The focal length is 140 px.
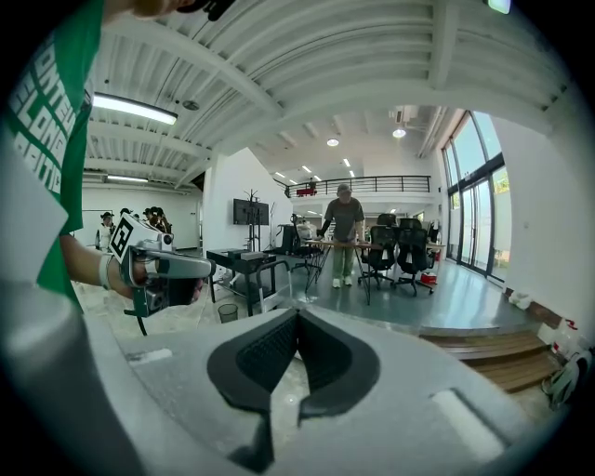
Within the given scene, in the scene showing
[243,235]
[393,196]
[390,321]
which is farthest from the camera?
[393,196]

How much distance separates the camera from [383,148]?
5.457 m

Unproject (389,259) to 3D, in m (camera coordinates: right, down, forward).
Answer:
(1.446, 0.310, 2.036)

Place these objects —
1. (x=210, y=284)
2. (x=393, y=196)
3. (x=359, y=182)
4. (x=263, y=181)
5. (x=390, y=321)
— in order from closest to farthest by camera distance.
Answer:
(x=390, y=321) → (x=210, y=284) → (x=263, y=181) → (x=393, y=196) → (x=359, y=182)

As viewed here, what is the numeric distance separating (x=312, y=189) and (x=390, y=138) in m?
4.676

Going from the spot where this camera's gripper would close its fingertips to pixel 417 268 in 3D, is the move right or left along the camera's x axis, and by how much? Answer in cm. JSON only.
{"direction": "right", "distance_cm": 170.6}

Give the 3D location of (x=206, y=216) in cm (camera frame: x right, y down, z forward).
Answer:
(-199.5, -52.9, 270.9)

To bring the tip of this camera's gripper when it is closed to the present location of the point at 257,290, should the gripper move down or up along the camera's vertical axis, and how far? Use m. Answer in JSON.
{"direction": "down", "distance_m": 0.642}

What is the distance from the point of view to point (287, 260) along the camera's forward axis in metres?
3.910

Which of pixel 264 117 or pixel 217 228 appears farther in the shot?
pixel 217 228

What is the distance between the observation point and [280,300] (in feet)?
4.823

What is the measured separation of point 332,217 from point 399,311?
1.552 metres

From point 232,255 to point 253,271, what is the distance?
1.003 feet

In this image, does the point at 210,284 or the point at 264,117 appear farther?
the point at 210,284

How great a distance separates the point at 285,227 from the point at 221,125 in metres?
3.391

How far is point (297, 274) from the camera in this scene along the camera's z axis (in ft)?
9.069

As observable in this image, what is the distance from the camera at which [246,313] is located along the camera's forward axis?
180.5 centimetres

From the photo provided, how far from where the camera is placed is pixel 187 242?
4.716m

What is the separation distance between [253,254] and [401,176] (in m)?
7.148

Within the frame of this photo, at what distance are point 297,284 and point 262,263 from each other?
2.853 feet

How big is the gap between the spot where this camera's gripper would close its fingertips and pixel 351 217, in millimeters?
1982

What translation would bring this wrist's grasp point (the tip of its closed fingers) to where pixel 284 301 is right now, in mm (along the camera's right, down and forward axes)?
(-185, 772, 1701)

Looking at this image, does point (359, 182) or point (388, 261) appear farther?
point (359, 182)

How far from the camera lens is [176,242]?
431.0 centimetres

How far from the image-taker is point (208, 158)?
96.60 inches

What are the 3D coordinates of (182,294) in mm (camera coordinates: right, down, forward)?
(-190, 88, 183)

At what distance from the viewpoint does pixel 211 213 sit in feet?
8.458
